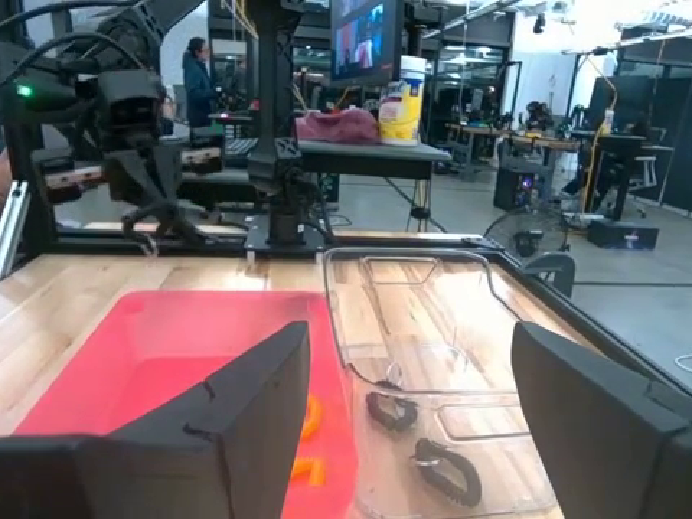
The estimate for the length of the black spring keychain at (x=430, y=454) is 5.7 cm.
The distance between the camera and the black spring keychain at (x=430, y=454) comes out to 35.9 cm.
